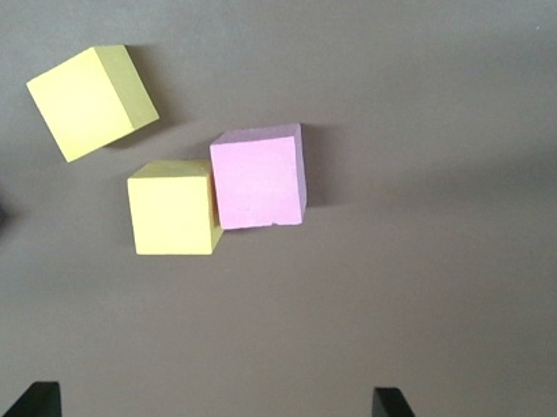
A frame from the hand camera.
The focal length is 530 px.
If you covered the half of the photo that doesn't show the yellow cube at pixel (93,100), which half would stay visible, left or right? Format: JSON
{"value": "left"}
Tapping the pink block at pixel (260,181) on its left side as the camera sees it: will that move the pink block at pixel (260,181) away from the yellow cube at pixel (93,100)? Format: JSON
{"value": "yes"}
